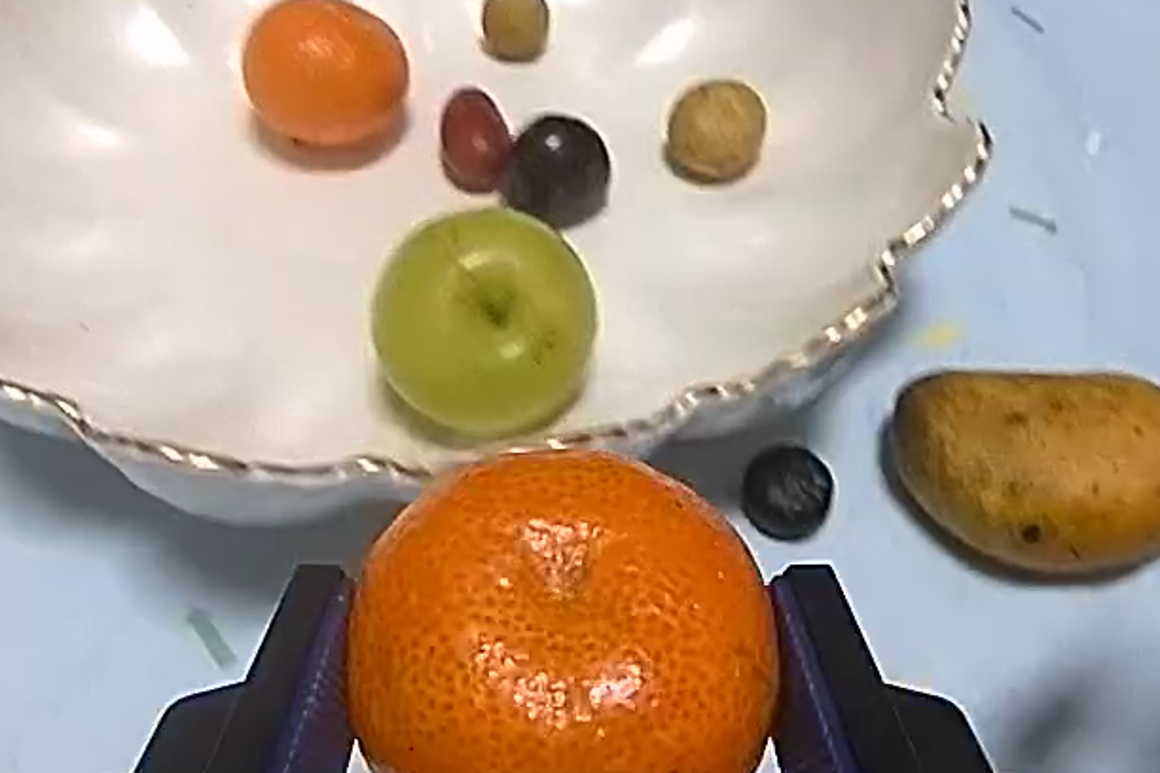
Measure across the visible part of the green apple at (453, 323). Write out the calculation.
True size ≈ 4.6 cm
Endpoints: (372, 323), (596, 323)
Size in pixels = 596 − 372 = 224 px
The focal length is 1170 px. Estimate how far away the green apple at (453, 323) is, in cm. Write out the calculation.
Depth = focal length × true size ÷ size in pixels = 1170 × 4.6 ÷ 224 = 24.0 cm
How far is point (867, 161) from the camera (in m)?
0.286
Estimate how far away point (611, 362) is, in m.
0.273
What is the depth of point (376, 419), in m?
0.258
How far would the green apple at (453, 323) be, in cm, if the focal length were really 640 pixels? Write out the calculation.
Depth = focal length × true size ÷ size in pixels = 640 × 4.6 ÷ 224 = 13.1 cm
